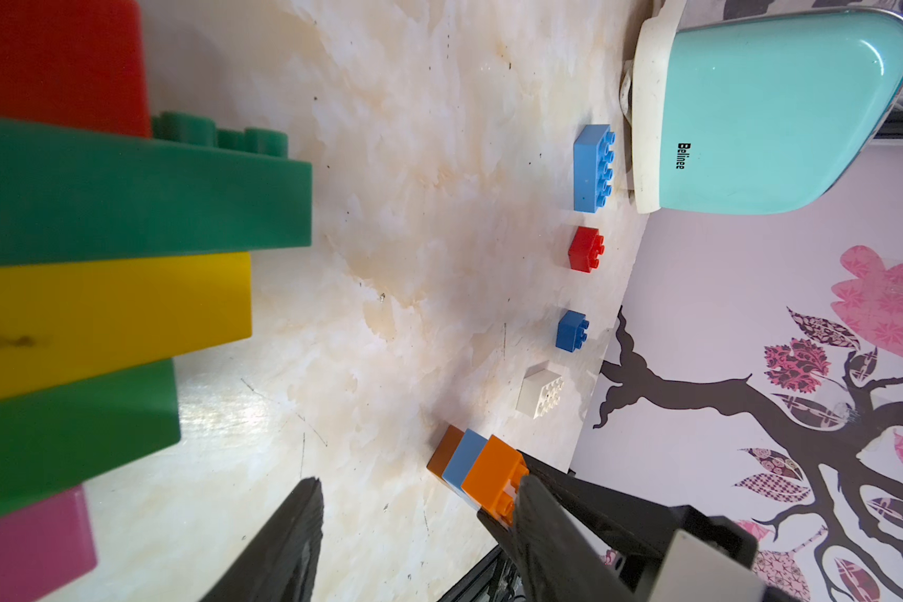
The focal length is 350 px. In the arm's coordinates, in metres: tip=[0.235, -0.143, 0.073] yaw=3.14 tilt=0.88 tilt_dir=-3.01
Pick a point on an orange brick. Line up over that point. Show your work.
Orange brick: at (496, 474)
Going straight down, the gripper lands at: (291, 407)
Offset right in the image ≈ 0.084 m
Offset up in the image ≈ -0.067 m
Image right, in the arm's axes = (cos(yaw), sin(yaw)) = (cos(3.14), sin(3.14)) = (-1.000, 0.002)
Image up, in the arm's axes = (-sin(yaw), cos(yaw)) = (-0.002, -1.000)
Move = offset right · image right + offset up · image up = 0.084 · (-1.000, 0.002) + (-0.067) · (-0.002, -1.000) = (-0.084, 0.067) m
Goal = tip + move = (0.235, -0.143) + (-0.084, 0.067) = (0.151, -0.076) m
Distance to move = √((-0.084)² + 0.067²) = 0.107 m
Lined up before moving (within 0.02 m)? 0.107 ≥ 0.02, so no
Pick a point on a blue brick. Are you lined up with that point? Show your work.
Blue brick: at (590, 149)
Going straight down, the gripper lands at: (291, 407)
Offset right in the image ≈ 0.271 m
Offset up in the image ≈ 0.086 m
Image right, in the arm's axes = (cos(yaw), sin(yaw)) = (cos(3.14), sin(3.14)) = (-1.000, 0.002)
Image up, in the arm's axes = (-sin(yaw), cos(yaw)) = (-0.002, -1.000)
Move = offset right · image right + offset up · image up = 0.271 · (-1.000, 0.002) + 0.086 · (-0.002, -1.000) = (-0.271, -0.085) m
Goal = tip + move = (0.235, -0.143) + (-0.271, -0.085) = (-0.036, -0.228) m
Distance to move = √((-0.271)² + (-0.085)²) = 0.284 m
Lined up (within 0.02 m)? 0.284 ≥ 0.02, so no
